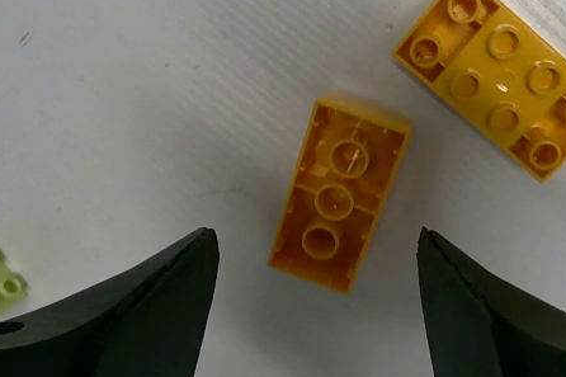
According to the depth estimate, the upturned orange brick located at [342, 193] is 167 mm from the camera.
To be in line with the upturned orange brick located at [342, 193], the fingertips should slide 8 mm right.
